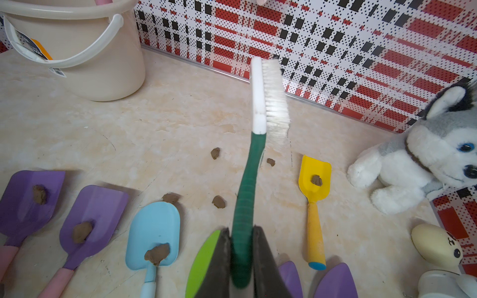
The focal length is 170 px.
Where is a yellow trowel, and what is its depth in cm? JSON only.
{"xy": [315, 172], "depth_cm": 37.1}
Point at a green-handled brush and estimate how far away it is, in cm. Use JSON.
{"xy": [270, 108], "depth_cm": 12.9}
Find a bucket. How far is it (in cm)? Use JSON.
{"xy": [80, 37], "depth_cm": 27.0}
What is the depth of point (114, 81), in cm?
35.4
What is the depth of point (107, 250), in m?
0.242
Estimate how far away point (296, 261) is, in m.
0.277
